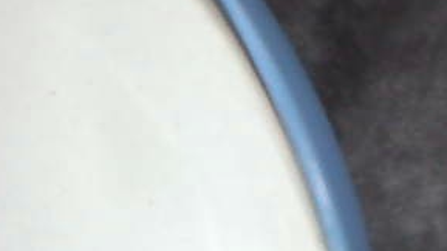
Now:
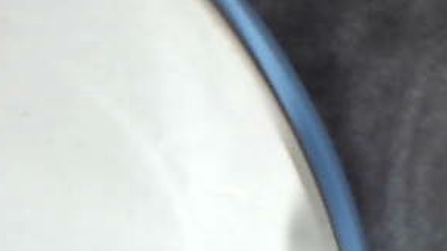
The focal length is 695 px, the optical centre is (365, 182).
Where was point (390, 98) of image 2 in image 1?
out of view
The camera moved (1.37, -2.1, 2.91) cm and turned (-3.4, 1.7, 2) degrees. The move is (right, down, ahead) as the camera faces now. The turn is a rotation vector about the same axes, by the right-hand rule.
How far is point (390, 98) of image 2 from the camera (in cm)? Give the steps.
In image 1: out of view, so can't triangulate
Estimated depth: about 13.0 cm
